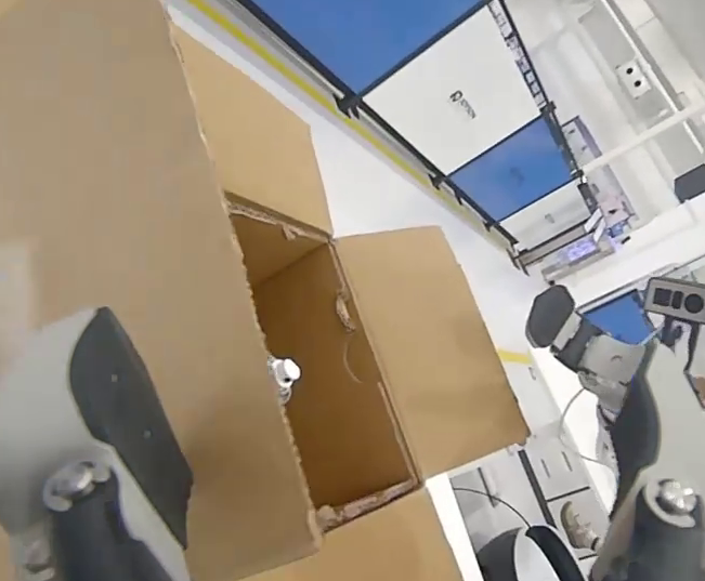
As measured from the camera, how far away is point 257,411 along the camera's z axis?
13.1 cm

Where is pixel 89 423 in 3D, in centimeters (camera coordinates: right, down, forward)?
(-4.4, 2.2, 8.6)

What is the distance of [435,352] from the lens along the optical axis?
46.5 centimetres

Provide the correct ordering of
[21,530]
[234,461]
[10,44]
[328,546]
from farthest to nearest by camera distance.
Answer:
[328,546], [10,44], [234,461], [21,530]

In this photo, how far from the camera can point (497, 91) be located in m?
3.653

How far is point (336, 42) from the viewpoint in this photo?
9.615 feet

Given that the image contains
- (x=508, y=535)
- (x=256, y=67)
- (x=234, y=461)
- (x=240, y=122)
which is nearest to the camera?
(x=234, y=461)

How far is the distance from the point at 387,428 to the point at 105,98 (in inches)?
12.56

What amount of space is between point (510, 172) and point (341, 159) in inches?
88.17

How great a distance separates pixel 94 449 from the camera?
0.084m

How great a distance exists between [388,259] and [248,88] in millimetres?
190

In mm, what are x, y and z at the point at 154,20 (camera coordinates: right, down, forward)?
(-63, -86, 171)

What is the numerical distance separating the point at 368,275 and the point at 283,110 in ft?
0.558

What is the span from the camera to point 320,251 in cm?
47.4

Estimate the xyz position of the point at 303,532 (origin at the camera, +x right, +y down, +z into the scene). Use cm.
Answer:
(-1.2, 5.8, 12.2)

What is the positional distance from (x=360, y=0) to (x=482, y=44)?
2.971 ft

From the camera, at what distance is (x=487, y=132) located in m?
4.055

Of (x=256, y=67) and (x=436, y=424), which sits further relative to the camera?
(x=256, y=67)

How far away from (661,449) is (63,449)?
10.0 cm

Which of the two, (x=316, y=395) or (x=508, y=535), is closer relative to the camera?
(x=316, y=395)

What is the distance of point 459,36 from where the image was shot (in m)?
3.117

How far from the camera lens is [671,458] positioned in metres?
0.084

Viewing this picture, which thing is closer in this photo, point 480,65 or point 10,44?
point 10,44
